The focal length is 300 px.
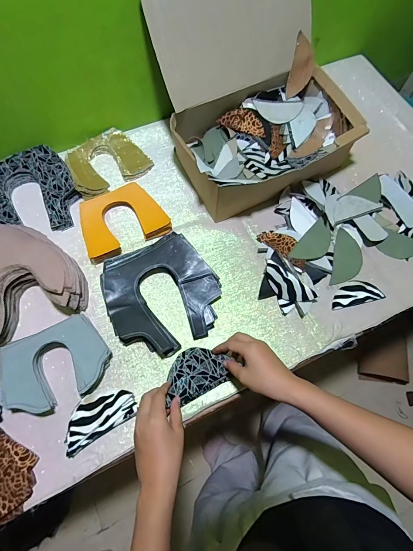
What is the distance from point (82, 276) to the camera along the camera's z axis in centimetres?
54.1

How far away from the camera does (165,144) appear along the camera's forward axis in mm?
664

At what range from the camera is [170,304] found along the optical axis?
540 mm

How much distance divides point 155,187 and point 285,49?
366mm

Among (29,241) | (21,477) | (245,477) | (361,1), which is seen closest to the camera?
(21,477)

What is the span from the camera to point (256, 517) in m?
0.387

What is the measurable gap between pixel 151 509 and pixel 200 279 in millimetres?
324

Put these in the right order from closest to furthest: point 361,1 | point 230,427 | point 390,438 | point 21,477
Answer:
point 390,438, point 21,477, point 361,1, point 230,427

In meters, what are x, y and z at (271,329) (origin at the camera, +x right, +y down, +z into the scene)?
(0.112, 0.093, 0.527)

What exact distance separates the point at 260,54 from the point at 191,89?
6.19 inches

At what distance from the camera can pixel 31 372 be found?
0.459 m

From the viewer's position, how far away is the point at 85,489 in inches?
40.44

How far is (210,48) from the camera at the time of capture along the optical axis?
0.551 meters

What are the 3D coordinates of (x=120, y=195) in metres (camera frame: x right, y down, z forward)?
(-0.168, -0.155, 0.595)

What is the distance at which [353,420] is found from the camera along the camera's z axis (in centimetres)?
36.3

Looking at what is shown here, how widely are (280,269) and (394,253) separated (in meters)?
0.237

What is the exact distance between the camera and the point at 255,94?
0.624 metres

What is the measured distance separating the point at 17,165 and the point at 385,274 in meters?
0.741

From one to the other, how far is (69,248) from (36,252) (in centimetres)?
7.0

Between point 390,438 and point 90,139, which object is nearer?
point 390,438

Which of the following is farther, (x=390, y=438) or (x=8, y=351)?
(x=8, y=351)

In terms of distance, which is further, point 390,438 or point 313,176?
point 313,176

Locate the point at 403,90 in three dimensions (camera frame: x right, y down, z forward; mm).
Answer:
(595, -560, 920)
